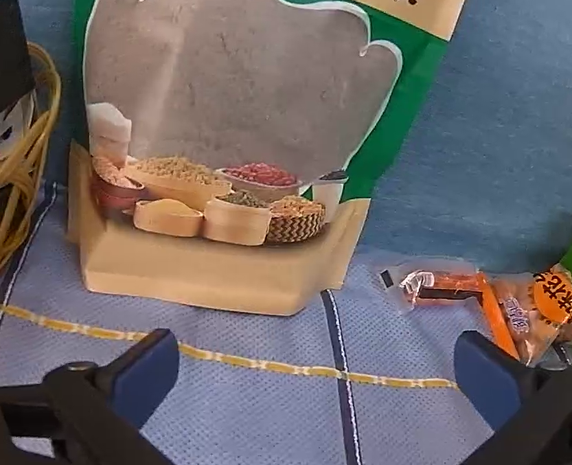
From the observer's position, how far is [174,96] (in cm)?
18.4

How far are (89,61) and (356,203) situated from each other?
0.475 feet

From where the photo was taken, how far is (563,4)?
0.813ft

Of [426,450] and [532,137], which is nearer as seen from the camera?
[426,450]

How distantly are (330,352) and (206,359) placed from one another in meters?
0.06

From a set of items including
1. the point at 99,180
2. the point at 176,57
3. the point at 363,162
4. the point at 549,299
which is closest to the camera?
the point at 176,57

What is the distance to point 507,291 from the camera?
0.28 m

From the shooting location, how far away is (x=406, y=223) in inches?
12.22

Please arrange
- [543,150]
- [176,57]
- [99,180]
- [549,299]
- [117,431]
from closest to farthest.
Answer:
[117,431] < [176,57] < [99,180] < [549,299] < [543,150]

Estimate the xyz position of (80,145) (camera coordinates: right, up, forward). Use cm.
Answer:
(-9.5, 3.9, 22.1)

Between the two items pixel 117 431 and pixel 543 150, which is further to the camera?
pixel 543 150

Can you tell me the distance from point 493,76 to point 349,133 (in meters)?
0.11

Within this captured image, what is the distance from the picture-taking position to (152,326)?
0.22m

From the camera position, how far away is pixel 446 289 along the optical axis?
277mm

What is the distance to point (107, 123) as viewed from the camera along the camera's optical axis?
0.19m

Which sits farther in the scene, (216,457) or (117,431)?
(216,457)

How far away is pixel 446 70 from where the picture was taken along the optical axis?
259 millimetres

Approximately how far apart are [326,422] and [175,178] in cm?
12.2

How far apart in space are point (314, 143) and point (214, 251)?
0.204ft

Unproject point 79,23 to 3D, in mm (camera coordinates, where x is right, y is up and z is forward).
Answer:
(-91, 89, 196)

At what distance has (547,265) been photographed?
0.34m

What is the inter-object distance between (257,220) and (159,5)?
94mm

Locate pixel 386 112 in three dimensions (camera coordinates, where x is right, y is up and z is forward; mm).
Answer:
(46, 55, 228)
